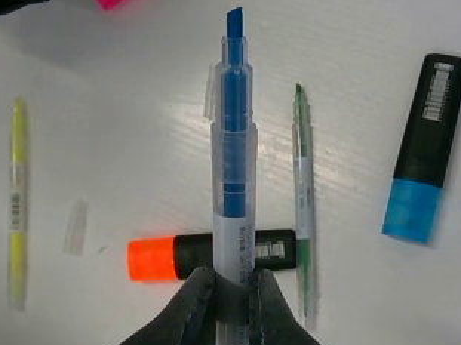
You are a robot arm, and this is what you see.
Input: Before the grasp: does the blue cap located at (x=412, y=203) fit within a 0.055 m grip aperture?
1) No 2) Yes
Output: 2
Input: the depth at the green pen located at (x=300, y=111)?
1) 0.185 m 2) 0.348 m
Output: 2
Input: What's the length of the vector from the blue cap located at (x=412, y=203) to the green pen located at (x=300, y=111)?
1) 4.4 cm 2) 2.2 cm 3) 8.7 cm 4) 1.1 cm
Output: 3
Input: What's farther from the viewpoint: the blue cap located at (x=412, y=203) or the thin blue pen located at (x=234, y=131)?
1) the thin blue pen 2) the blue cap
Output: 2
